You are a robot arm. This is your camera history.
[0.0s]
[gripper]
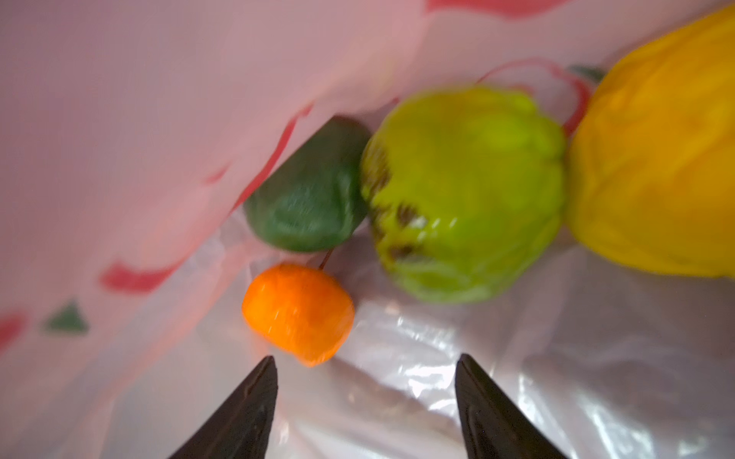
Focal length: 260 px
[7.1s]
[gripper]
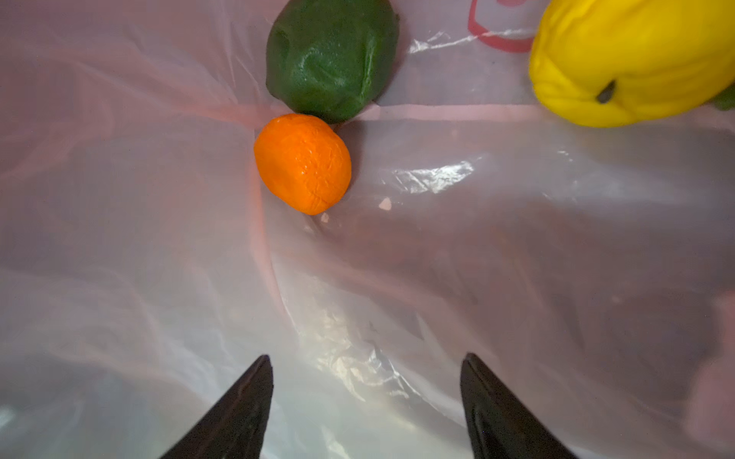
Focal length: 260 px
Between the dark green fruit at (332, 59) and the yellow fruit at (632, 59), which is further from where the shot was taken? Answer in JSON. {"result": "dark green fruit"}
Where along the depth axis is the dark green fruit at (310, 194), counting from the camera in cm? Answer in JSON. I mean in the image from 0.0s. {"result_cm": 12.2}
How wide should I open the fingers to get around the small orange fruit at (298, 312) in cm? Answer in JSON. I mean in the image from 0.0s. {"result_cm": 5.9}
